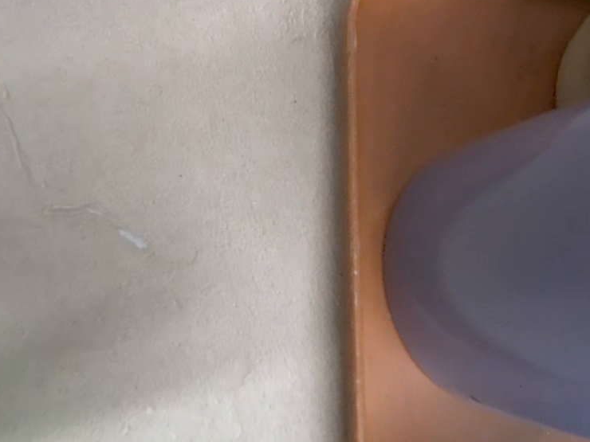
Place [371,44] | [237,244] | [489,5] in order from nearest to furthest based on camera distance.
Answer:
[237,244], [371,44], [489,5]

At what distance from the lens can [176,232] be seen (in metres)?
0.166

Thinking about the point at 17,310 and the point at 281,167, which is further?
the point at 281,167

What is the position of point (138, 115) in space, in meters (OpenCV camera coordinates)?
(-0.051, -0.032, 0.166)

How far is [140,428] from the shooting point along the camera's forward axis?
0.515 ft

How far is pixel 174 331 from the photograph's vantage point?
16.3 centimetres

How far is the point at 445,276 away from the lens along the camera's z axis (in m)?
0.156

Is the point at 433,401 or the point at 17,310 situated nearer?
the point at 17,310

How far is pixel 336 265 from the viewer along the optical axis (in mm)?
182

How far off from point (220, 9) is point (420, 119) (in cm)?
8.0

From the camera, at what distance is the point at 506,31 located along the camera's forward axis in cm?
21.5

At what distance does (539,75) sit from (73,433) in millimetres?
205

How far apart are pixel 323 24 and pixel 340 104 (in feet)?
0.094

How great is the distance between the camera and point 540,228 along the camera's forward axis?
126 millimetres

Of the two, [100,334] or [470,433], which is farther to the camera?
[470,433]

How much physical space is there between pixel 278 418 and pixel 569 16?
0.623ft

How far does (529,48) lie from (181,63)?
0.456 ft

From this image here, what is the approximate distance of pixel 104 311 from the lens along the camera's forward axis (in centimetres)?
15.7

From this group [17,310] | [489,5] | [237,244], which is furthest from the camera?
[489,5]

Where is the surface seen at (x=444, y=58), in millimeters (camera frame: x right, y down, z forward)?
(55, -58, 203)

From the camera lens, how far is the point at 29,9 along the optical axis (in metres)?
0.159

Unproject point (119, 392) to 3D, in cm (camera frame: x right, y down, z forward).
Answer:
(-5.2, 4.6, 15.6)

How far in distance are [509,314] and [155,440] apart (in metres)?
0.103
